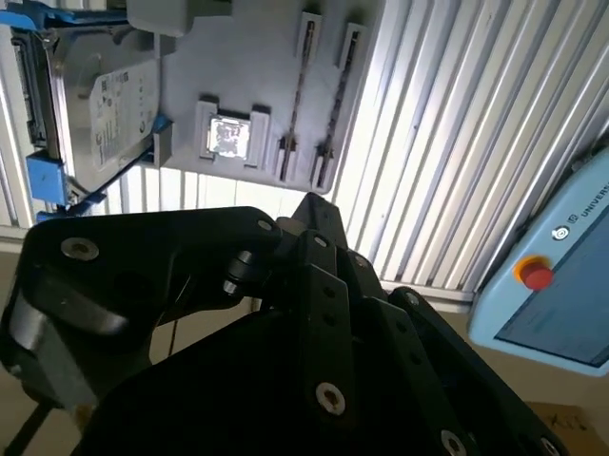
Prompt: How far does the point at (296, 190) lie from the point of view of this shot (centimeters)? Digits only.
Response: 38.1

Prompt: Camera distance of the point at (371, 140) (centimeters)? Digits only.
Response: 36.4

Prompt: What is the distance between the camera and the point at (98, 120) (centimeters)? Digits only.
Response: 23.4

Prompt: distance camera the point at (406, 382)
(in centimeters) Digits only.
Response: 7.3

Prompt: does the point at (19, 31) sit further than 10 cm away from the lens
Response: yes

Prompt: How much distance separates the camera from the point at (239, 66) (centimeters)? Digits only.
Response: 32.2

Prompt: how far apart the point at (296, 190) and the point at (406, 382)
(in centimeters) Digits only.
Response: 31.7

